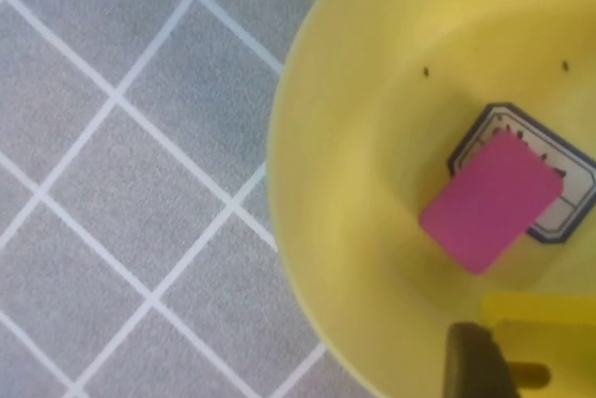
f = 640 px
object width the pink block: 2.2 cm
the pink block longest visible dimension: 3.3 cm
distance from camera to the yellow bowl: 17.1 cm
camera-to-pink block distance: 16.5 cm
